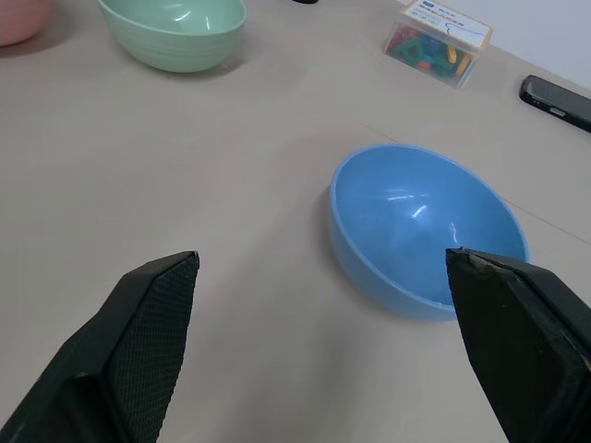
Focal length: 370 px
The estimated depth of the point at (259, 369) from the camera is 19.3 centimeters.
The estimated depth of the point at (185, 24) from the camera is 38.7 centimeters.
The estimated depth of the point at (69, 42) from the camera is 34.0 centimeters.
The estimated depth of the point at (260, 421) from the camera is 17.6 centimeters.
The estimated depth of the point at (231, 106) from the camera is 33.9 centimeters.
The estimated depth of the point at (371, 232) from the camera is 27.0 centimeters.
